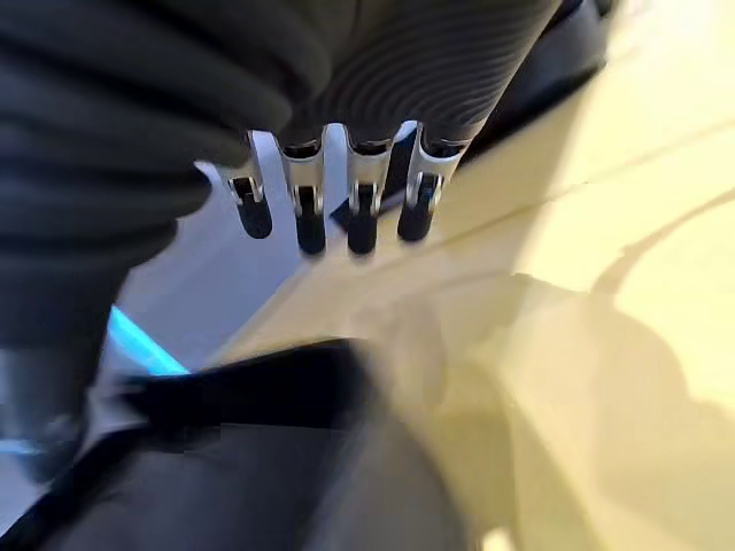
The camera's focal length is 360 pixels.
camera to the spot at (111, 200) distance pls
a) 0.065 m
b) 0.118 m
a
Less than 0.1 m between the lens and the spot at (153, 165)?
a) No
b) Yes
b
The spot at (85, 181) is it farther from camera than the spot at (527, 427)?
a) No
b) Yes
a
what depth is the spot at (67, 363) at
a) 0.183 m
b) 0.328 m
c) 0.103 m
c
